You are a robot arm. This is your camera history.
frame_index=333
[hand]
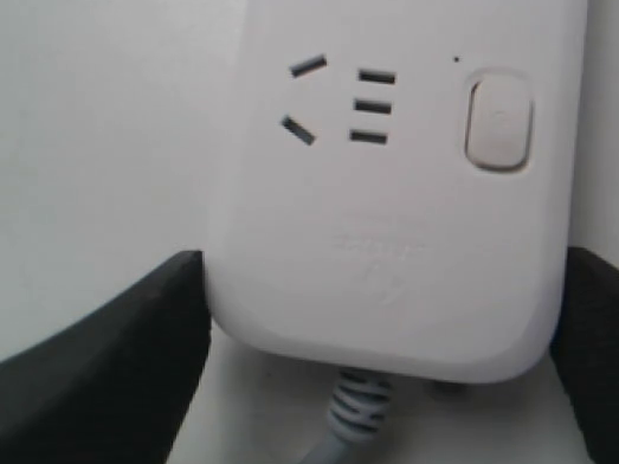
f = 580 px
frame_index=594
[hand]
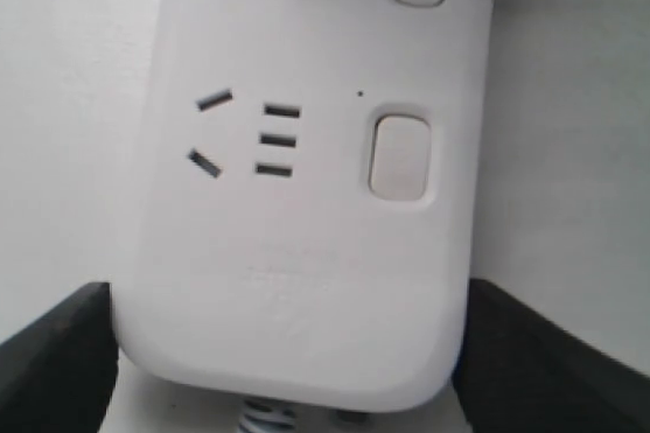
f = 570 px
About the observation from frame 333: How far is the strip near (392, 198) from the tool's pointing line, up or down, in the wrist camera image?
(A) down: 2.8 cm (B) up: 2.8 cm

B

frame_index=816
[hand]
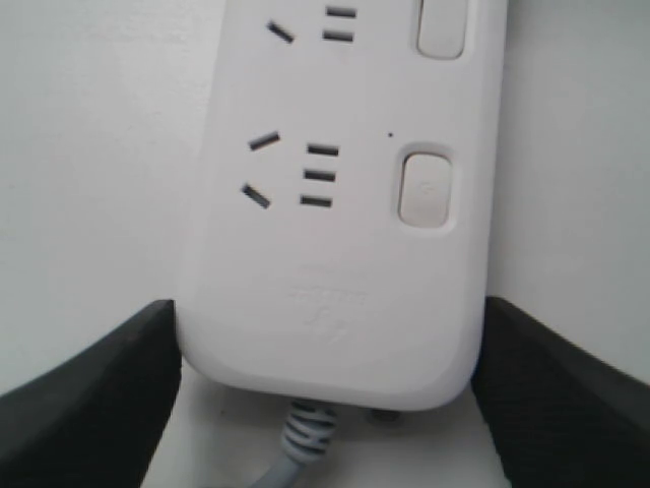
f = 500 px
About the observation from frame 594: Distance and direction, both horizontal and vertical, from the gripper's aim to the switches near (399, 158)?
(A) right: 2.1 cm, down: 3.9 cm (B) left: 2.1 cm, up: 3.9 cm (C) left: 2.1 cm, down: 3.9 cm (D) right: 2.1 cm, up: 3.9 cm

D

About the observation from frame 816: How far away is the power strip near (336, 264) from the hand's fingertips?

2.7 cm

